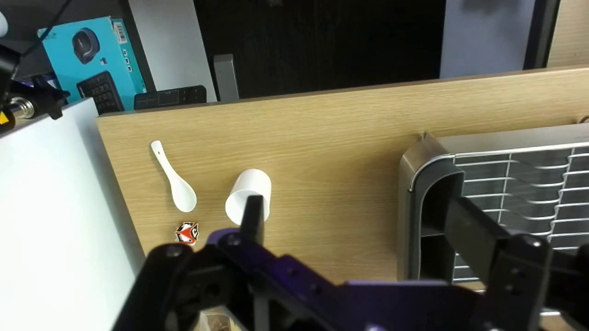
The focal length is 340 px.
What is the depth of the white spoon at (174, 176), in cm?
63.6
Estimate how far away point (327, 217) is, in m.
0.65
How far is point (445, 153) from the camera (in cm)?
46.6
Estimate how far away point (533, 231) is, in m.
0.61
